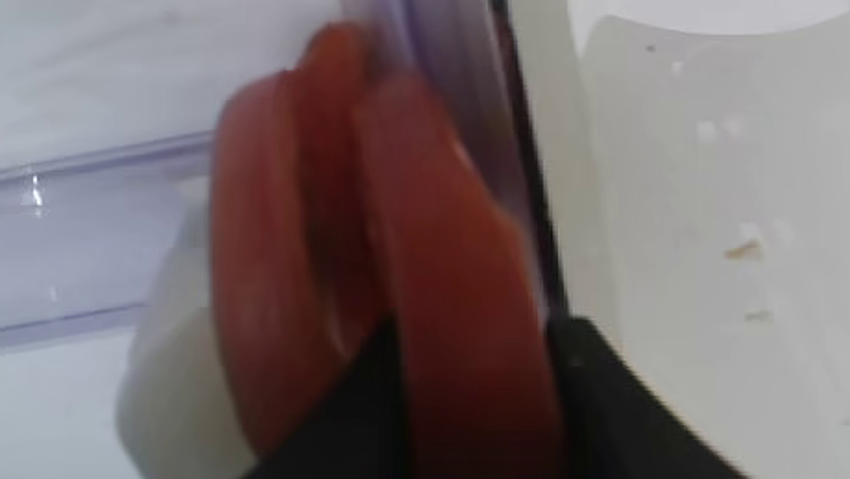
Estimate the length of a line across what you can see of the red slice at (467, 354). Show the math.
Physical size ≈ 1.4 cm
Edges: (404, 362), (542, 345)
Size in pixels = √((542 − 404)² + (362 − 345)²) = 139 px
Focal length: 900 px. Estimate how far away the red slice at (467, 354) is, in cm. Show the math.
Distance = focal length × physical size / size in pixels = 900 × 1.4 / 139 = 9.1 cm
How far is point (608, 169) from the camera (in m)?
0.150
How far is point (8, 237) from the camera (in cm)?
15.6
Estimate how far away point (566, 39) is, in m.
0.137
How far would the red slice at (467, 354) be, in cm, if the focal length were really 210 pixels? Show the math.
Distance = focal length × physical size / size in pixels = 210 × 1.4 / 139 = 2.1 cm
